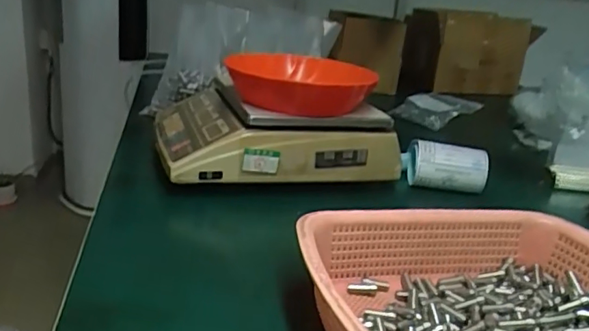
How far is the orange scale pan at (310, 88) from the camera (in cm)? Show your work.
Edges: (223, 63), (379, 79)
True size ~ 22.5 cm
Size in the image = sqrt((379 - 223)**2 + (79 - 63)**2) = 157 px
Focal length ~ 540 px
Depth = focal length * true size / size in the image = 540 * 22.5 / 157 = 77.4 cm
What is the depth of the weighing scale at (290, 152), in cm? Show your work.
Edges: (155, 137), (396, 134)
True size ~ 37.4 cm
Size in the image = sqrt((396 - 155)**2 + (137 - 134)**2) = 241 px
Depth = focal length * true size / size in the image = 540 * 37.4 / 241 = 83.8 cm
